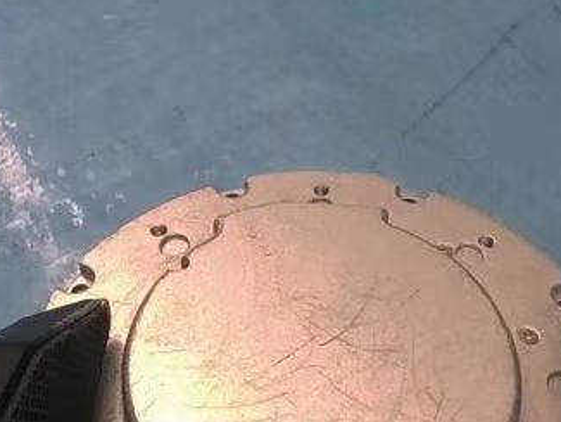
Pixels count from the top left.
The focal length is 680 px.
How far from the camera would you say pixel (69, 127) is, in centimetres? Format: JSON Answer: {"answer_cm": 21.8}
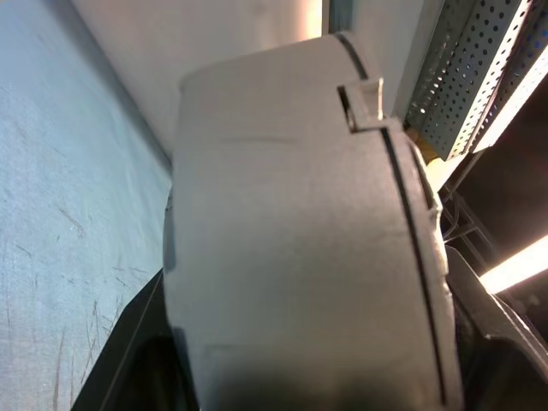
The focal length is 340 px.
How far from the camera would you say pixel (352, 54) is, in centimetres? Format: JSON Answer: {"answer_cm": 6.8}
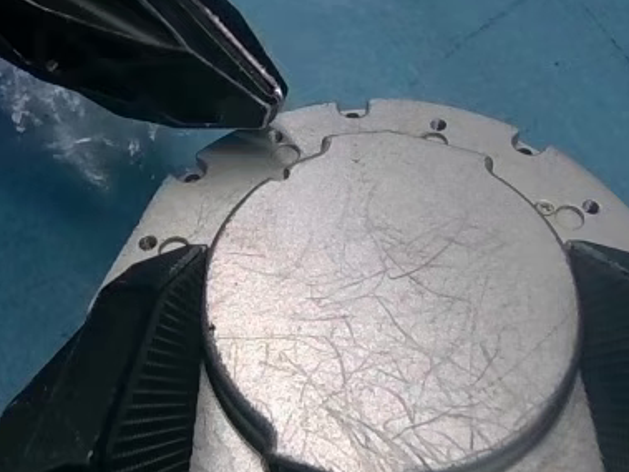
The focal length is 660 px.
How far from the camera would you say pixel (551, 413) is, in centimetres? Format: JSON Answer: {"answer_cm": 8.9}
